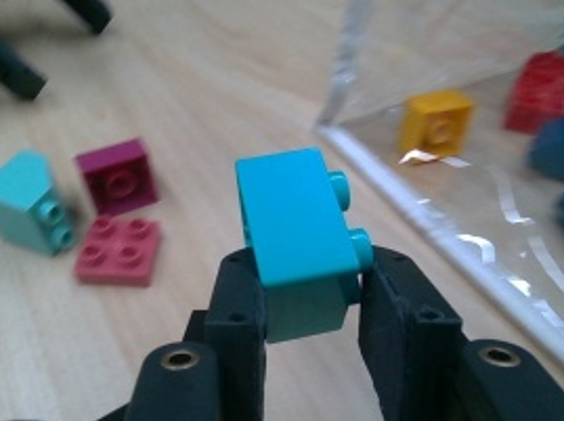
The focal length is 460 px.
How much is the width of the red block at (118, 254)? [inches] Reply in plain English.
The red block at (118, 254): about 1.3 in.
